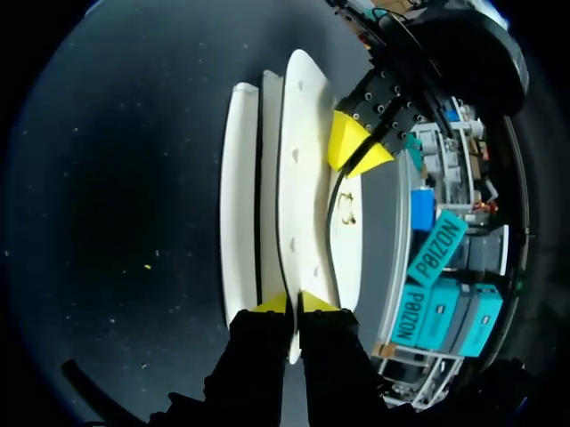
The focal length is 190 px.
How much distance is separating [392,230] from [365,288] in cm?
20.2

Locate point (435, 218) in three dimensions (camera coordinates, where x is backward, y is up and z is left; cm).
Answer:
(-74.5, 1.4, -69.1)

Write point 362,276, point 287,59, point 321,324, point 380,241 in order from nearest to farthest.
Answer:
point 321,324 < point 287,59 < point 362,276 < point 380,241

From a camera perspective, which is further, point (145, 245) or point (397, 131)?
point (397, 131)

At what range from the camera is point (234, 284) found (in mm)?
124

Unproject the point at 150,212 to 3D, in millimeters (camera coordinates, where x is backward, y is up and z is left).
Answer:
(-86, 5, 82)

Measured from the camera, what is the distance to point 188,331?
10.0 centimetres

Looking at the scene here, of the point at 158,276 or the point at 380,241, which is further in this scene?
the point at 380,241

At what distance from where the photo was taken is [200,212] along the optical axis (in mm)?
110

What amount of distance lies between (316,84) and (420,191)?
837 millimetres

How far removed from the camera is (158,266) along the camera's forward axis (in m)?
0.09

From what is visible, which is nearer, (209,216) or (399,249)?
(209,216)

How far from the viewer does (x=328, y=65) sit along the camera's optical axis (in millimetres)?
216

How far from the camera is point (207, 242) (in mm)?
114

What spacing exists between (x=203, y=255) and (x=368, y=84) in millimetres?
154

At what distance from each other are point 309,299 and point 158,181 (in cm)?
10.9

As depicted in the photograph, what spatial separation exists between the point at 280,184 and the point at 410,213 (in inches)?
33.63

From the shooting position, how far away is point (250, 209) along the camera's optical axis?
0.13 meters

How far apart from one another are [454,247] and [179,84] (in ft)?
3.13

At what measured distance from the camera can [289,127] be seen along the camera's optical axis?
9.3cm

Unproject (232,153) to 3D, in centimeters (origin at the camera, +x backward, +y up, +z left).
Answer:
(-12.1, 4.7, 4.4)

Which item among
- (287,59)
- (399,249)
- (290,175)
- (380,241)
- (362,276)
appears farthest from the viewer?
(399,249)

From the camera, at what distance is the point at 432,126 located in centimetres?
195.9
